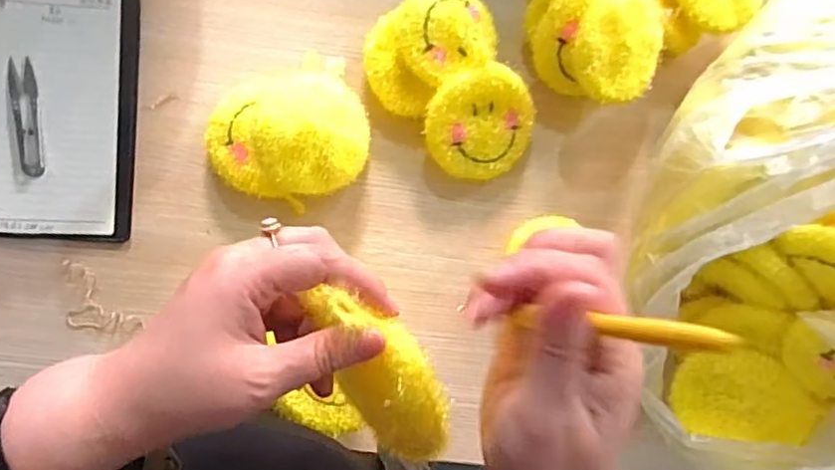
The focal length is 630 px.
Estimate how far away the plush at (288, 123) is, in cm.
62.1
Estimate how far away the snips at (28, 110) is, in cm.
61.9
